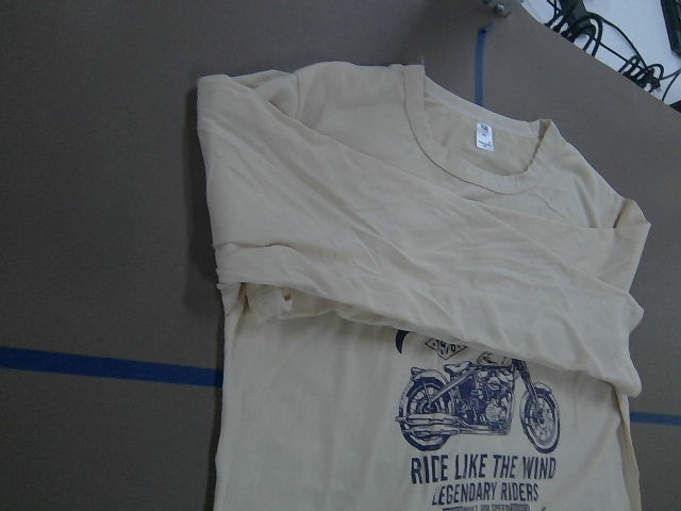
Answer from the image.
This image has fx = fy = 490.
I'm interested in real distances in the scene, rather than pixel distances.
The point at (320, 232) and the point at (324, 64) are 128 millimetres apart.
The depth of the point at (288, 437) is 298 millimetres.
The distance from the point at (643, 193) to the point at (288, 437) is 511 millimetres.
